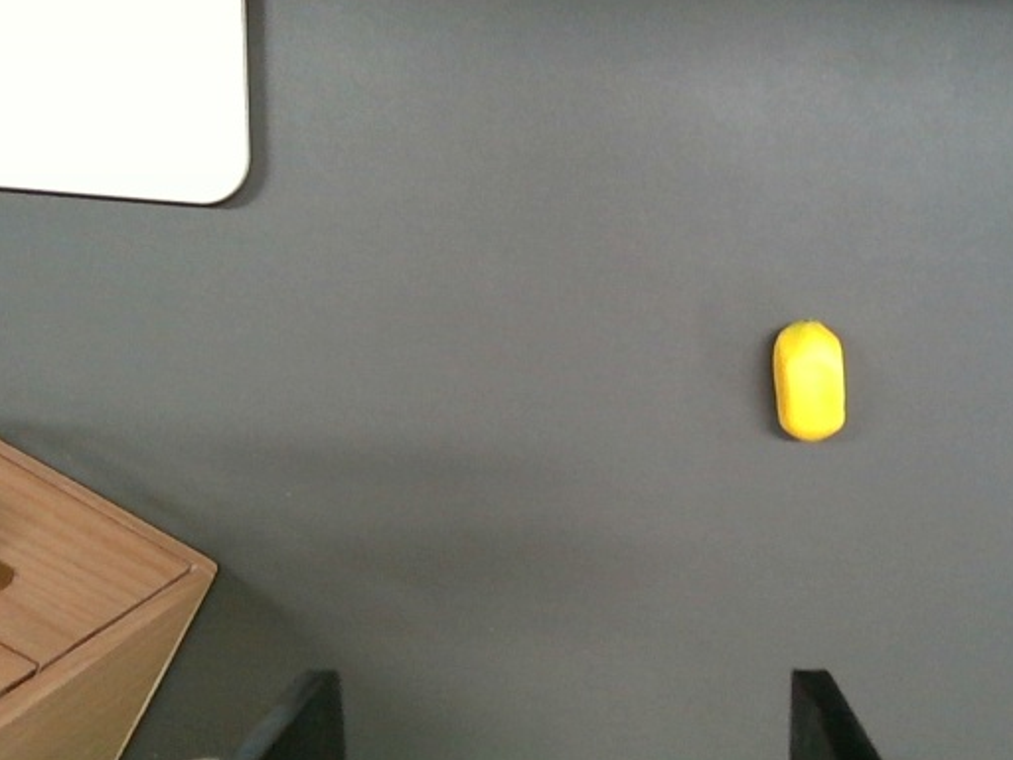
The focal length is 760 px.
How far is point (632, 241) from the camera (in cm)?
52.6
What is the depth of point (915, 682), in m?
0.596
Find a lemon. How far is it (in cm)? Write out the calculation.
Location: (810, 380)
Opposite edges: (809, 320), (809, 441)
Size in pixels = 441 - 320 = 121 px
Actual size ≈ 8.2 cm
Depth = focal length × actual size / size in pixels = 760 × 8.2 / 121 = 51.5 cm
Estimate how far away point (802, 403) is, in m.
0.511
